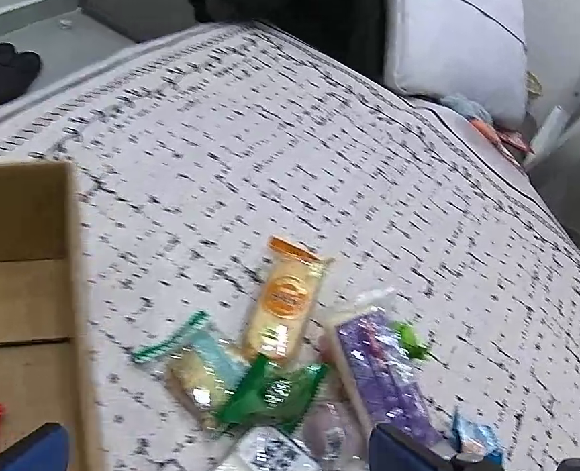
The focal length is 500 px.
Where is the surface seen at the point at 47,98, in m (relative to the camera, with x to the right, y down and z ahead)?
(-0.236, -0.145, 0.447)

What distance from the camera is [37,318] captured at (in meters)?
0.30

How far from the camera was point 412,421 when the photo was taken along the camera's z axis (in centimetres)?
30.8

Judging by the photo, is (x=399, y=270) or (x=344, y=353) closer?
(x=344, y=353)

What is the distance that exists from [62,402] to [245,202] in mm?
238

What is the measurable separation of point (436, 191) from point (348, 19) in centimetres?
26.7

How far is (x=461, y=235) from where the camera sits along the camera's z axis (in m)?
0.53

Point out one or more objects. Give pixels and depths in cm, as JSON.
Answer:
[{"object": "green packet", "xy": [272, 393], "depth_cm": 28.2}, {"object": "purple pack", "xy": [387, 383], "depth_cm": 31.8}, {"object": "patterned bedspread", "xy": [293, 145], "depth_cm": 51.2}, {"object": "white pillow", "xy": [454, 17], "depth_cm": 65.7}, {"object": "orange cracker pack", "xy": [284, 302], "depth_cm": 34.5}]

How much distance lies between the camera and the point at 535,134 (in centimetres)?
94.8

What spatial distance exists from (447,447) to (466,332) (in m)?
0.12

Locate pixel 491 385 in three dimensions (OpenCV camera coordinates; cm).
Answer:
(17.8, 12.3, 39.6)

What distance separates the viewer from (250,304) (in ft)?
1.23

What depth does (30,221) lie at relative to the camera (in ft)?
0.99

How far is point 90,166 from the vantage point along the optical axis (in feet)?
1.34

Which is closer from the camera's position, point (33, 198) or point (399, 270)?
point (33, 198)

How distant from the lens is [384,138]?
597 millimetres

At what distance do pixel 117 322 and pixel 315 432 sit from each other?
15.5cm

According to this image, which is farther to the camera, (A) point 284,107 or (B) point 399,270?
(A) point 284,107
